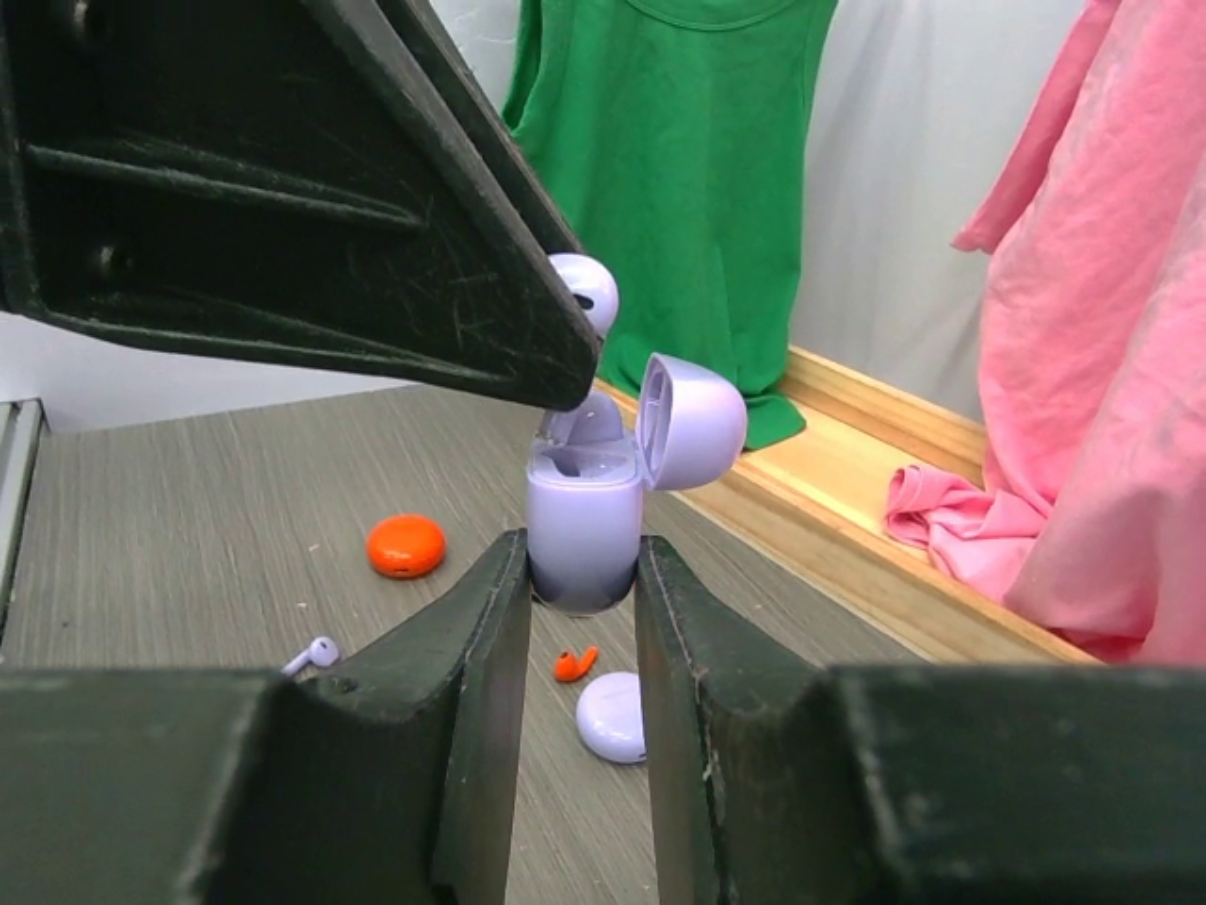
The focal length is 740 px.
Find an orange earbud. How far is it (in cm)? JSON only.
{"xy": [573, 662], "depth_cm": 40.5}
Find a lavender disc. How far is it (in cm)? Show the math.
Position in the image: (613, 717)
Opposite edges: (605, 674), (613, 763)
Apparent span = √((613 − 605)² + (763 − 674)²) = 89 px
True span ≈ 4.4 cm
Depth = focal length × true span / apparent span = 740 × 4.4 / 89 = 36.6 cm
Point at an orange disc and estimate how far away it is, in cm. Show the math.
Position in the image: (406, 545)
Opposite edges: (366, 545), (445, 545)
Apparent span = 445 − 366 = 79 px
True span ≈ 4.9 cm
Depth = focal length × true span / apparent span = 740 × 4.9 / 79 = 45.9 cm
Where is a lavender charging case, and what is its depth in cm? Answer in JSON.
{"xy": [583, 513], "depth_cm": 12.0}
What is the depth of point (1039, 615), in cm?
40.1
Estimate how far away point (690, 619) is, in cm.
9.7
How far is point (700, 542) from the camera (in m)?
0.525
